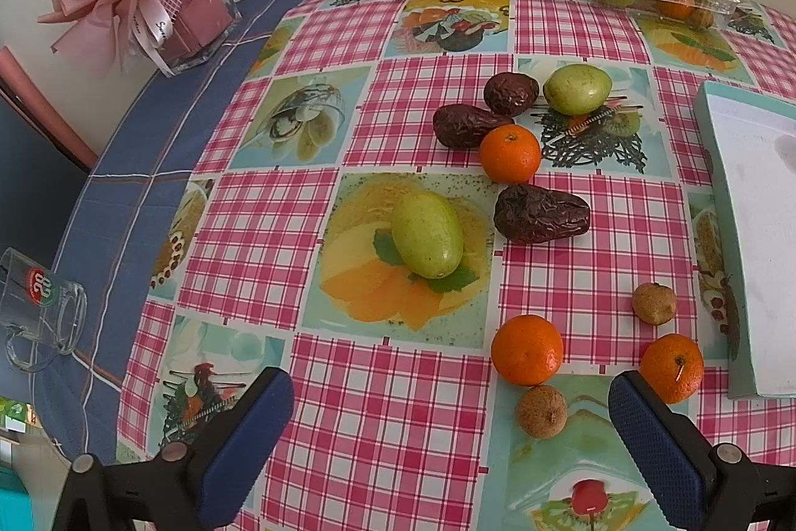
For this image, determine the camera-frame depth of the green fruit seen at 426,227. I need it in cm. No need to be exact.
19

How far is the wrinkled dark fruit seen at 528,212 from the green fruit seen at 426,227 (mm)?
51

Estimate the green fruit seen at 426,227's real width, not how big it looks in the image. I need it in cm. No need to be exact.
3

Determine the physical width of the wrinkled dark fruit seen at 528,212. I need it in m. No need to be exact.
0.03

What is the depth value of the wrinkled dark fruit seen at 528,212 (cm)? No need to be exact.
18

